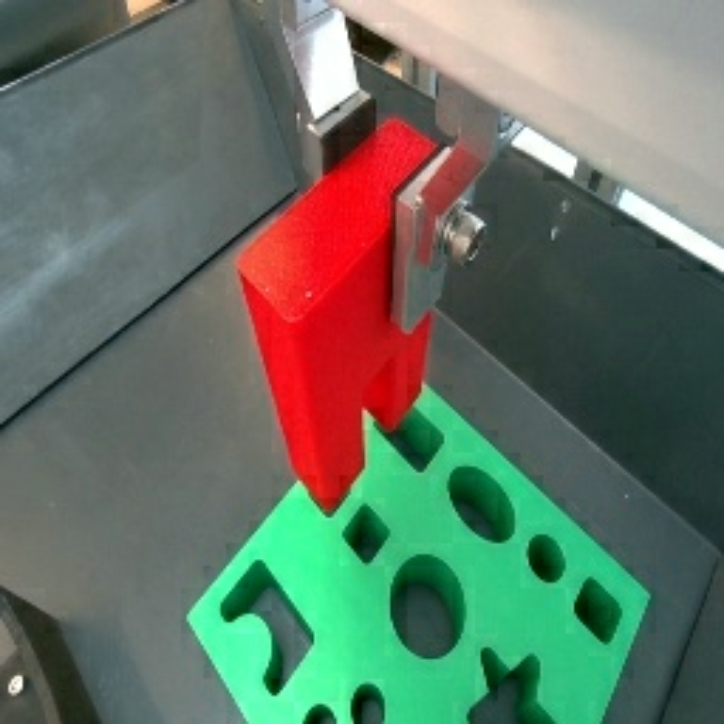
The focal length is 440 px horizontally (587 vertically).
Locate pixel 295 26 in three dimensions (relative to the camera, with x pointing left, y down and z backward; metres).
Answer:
(0.015, -0.064, -0.112)

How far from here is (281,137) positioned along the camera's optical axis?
57.0 cm

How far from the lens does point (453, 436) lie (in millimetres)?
364

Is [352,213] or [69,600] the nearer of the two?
[352,213]

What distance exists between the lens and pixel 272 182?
1.885ft

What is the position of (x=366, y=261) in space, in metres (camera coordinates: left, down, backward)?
(-0.003, -0.020, -0.119)

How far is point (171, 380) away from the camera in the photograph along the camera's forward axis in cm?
45.7

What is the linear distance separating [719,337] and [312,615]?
1.031 ft

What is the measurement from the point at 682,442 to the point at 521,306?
151 mm

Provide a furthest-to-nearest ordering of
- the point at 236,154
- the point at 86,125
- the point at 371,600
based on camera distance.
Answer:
the point at 236,154 > the point at 86,125 > the point at 371,600

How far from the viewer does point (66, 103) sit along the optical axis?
44.5 cm

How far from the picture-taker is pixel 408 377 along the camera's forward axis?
0.599ft

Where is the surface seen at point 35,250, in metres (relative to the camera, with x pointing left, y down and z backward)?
(0.322, -0.085, -0.442)

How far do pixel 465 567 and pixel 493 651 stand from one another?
4.4 centimetres

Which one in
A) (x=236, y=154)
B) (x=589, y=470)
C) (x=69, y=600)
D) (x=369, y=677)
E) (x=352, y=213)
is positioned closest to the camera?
(x=352, y=213)

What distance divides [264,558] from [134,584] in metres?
0.128

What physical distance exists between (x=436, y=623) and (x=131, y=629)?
24.2 cm

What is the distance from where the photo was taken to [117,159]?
1.554ft

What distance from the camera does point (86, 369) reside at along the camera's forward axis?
0.464 metres

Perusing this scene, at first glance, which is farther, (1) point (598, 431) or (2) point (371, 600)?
(1) point (598, 431)

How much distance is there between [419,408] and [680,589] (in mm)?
235

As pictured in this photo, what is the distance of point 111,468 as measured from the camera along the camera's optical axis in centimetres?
41.2

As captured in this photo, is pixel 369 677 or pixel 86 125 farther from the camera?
pixel 86 125
